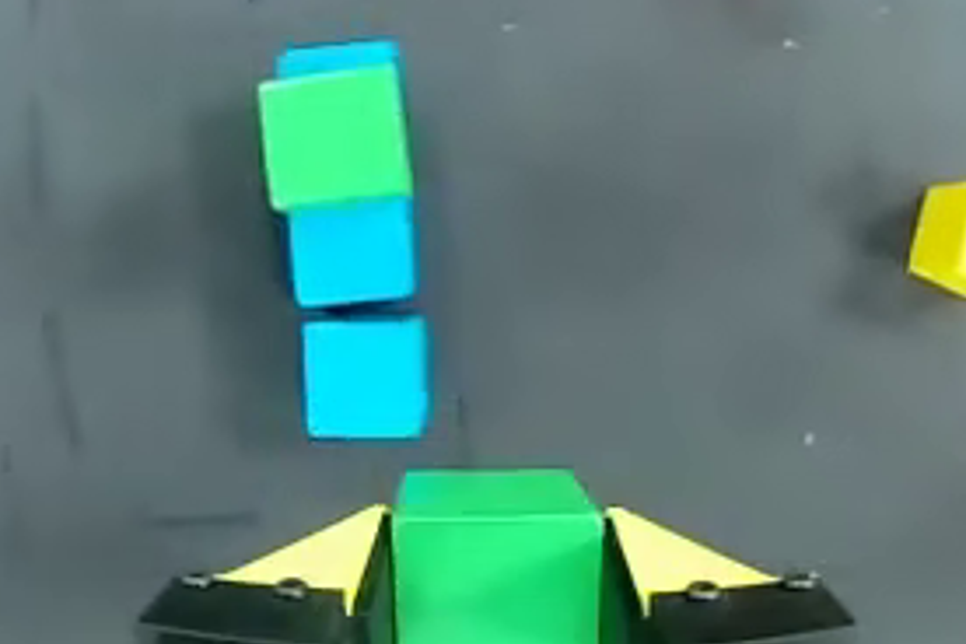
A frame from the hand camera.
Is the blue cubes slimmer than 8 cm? Yes.
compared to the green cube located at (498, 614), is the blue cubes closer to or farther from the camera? farther
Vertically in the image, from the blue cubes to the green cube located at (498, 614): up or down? down
